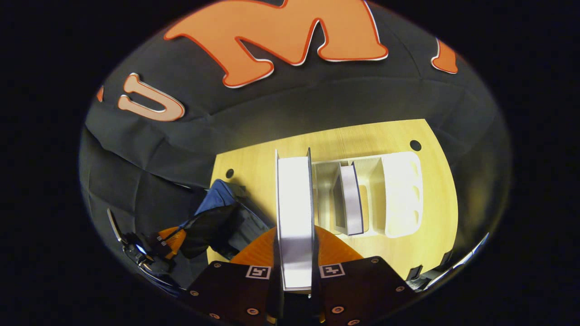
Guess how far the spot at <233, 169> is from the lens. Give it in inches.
About 27.2in.

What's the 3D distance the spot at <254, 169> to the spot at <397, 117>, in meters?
About 0.666m.

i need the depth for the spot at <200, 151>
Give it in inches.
About 25.2in.

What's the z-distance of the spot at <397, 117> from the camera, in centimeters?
About 43.5cm.

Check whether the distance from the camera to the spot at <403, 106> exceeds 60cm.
Nope.

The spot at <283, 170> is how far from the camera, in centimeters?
About 13.9cm.

